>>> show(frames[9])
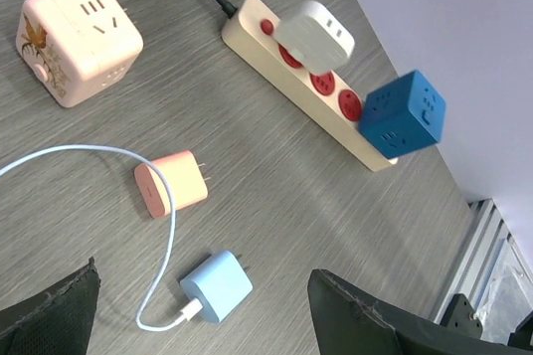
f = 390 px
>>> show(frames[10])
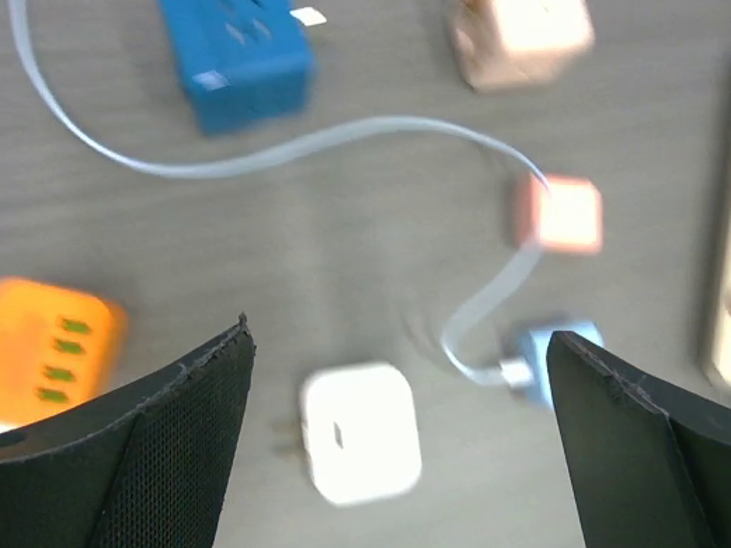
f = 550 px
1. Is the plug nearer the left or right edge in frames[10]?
Left.
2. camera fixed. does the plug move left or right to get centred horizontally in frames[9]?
Right.
